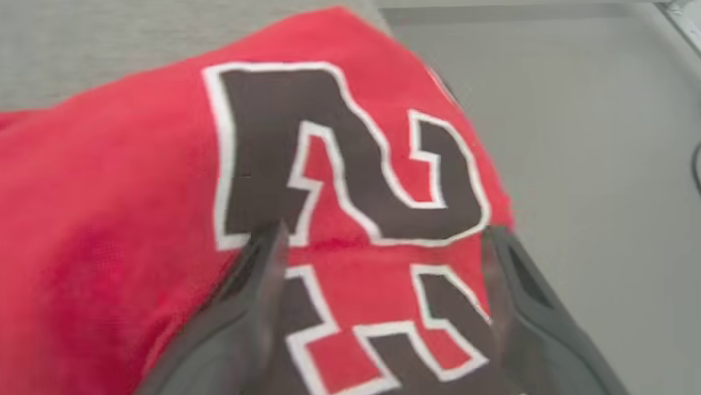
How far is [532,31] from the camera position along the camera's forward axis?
2.230 feet

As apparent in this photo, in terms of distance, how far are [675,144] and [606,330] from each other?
0.297 metres

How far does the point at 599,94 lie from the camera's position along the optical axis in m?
0.625

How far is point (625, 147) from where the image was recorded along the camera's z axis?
58.4 centimetres

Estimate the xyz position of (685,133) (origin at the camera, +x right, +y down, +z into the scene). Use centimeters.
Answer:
(44.4, -8.3, 61.6)

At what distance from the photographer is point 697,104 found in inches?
25.54

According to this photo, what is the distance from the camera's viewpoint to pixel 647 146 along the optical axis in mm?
593

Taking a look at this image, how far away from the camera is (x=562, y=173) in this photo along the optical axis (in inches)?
21.62

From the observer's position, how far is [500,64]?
63.2 cm

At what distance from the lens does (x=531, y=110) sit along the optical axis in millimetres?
591

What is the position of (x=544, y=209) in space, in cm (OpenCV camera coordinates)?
(21.0, 1.4, 52.0)

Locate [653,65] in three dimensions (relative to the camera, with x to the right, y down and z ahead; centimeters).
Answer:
(44.6, -19.1, 67.7)

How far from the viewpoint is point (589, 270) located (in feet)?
1.616
